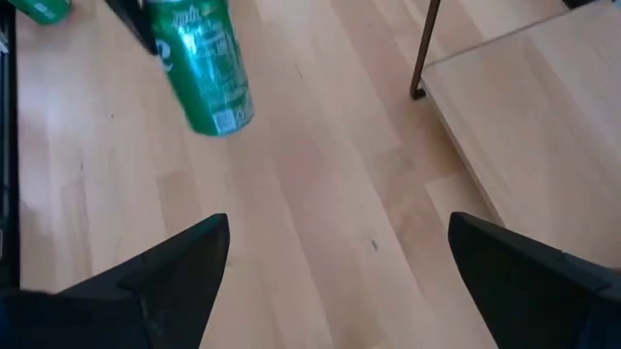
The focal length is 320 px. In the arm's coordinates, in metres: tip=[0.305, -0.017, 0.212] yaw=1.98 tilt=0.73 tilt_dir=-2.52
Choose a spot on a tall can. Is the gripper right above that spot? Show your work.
Tall can: pixel (190, 22)
Going straight down, the gripper lands at: (365, 269)
Error right in the picture: about -0.104 m
Error up in the picture: about 0.153 m
Picture right, in the arm's axes = (cos(yaw), sin(yaw)) = (cos(1.98), sin(1.98)) = (-0.398, 0.917)
Picture up, in the arm's axes = (-sin(yaw), cos(yaw)) = (-0.917, -0.398)
Move = error right * picture right + error up * picture up = -0.104 * (-0.398, 0.917) + 0.153 * (-0.917, -0.398) = (-0.099, -0.156) m
Goal = tip + move = (0.305, -0.017) + (-0.099, -0.156) = (0.206, -0.173) m
Length of the move = sqrt((-0.099)^2 + (-0.156)^2) = 0.185 m
Lined up (within 0.02 m)? 0.185 >= 0.02, so no
